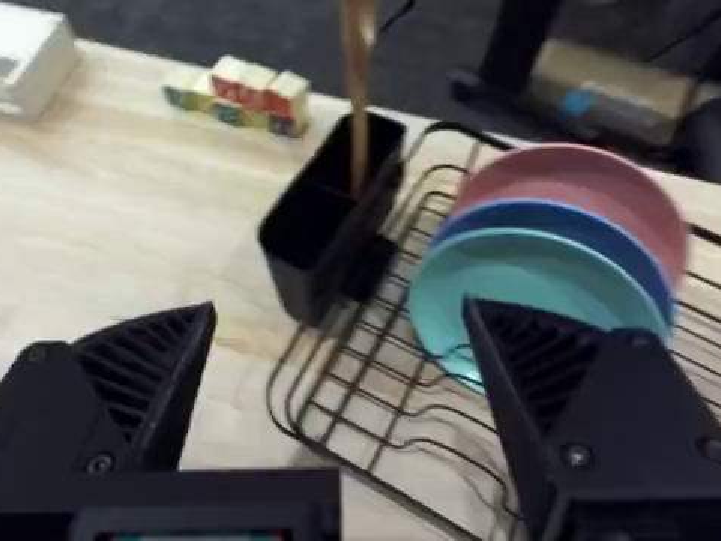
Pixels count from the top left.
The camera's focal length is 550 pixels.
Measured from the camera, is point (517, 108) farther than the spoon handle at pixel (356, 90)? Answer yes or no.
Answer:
yes
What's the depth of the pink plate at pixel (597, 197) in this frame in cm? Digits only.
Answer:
42.4
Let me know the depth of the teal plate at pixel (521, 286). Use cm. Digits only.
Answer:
39.8
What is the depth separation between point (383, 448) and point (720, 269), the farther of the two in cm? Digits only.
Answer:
11.1
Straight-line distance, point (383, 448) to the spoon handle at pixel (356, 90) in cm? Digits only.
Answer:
28.1
